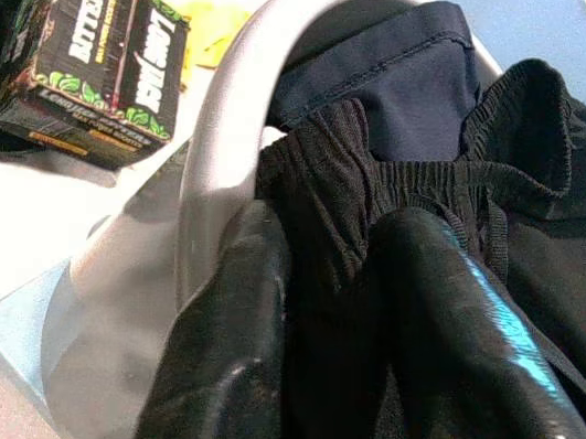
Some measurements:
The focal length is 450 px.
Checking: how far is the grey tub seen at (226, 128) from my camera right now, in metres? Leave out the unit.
0.106
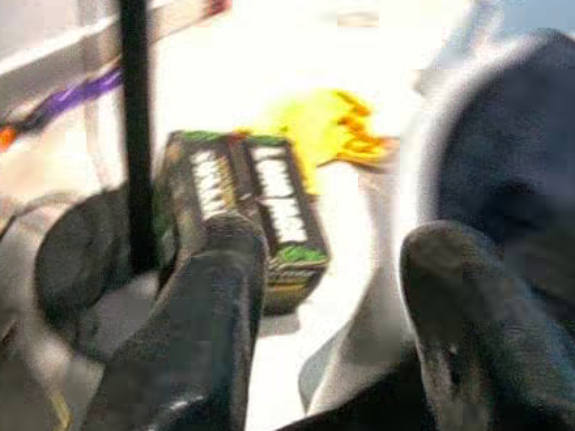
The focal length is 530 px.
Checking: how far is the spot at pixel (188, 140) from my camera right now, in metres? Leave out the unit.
0.769
